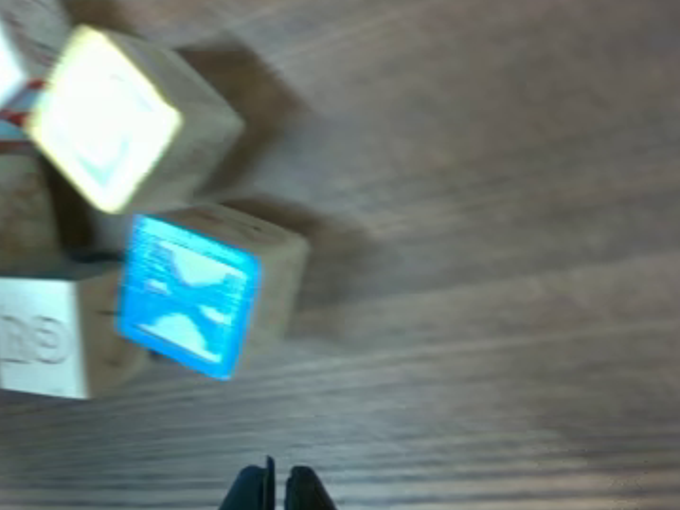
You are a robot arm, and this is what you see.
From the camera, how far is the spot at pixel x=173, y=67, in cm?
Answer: 14.1 cm.
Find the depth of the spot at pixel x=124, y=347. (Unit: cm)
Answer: 15.6 cm.
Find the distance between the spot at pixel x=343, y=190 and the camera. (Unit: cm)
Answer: 14.7 cm.
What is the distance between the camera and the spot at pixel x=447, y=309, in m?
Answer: 0.145 m.
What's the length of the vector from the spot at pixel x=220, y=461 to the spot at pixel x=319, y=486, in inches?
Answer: 3.8 in.
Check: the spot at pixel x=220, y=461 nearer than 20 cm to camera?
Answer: Yes.
